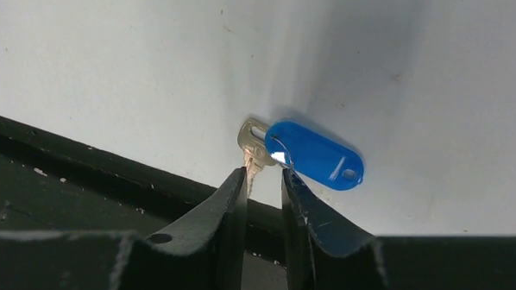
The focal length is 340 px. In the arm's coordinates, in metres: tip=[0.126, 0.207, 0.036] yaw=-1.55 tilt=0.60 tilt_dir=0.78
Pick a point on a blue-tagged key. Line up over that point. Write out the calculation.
Blue-tagged key: pixel (296, 147)
Where the gripper would land: (278, 160)
Error right in the image ≈ 0.009 m
Error up in the image ≈ 0.009 m
Image right, in the arm's axes = (cos(yaw), sin(yaw)) = (cos(-1.55), sin(-1.55)) = (0.021, -1.000)
Image up, in the arm's axes = (-sin(yaw), cos(yaw)) = (1.000, 0.021)
Move = error right × image right + error up × image up = 0.009 × (0.021, -1.000) + 0.009 × (1.000, 0.021) = (0.009, -0.009) m
New position = tip + move = (0.126, 0.207) + (0.009, -0.009) = (0.135, 0.198) m
Length of the move = √(0.009² + (-0.009)²) = 0.013 m
Already lined up (within 0.02 m)? 0.013 < 0.02, so yes
